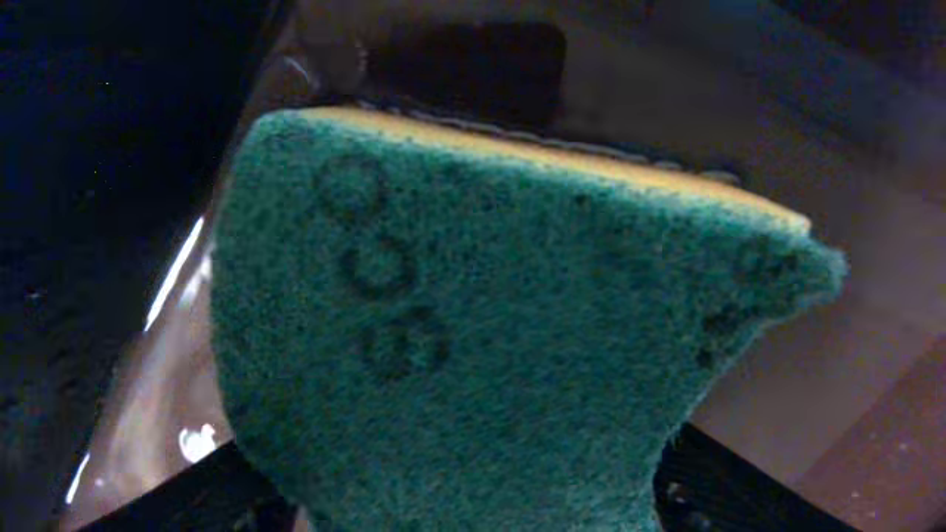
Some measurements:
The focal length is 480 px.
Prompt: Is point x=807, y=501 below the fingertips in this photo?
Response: yes

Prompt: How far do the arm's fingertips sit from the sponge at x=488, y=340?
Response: 4.2 centimetres

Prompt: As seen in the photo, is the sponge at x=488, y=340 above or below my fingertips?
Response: above

